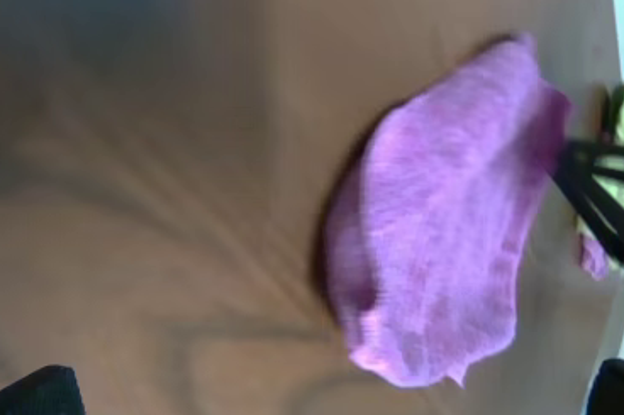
(1) Forward distance along the gripper's pointing direction, fingertips to the cloth at pixel 440,195? (in inches)
Solution: 9
(2) I need to line up with the cloth at pixel 440,195. How far sideways? (in inches)
Solution: right by 3
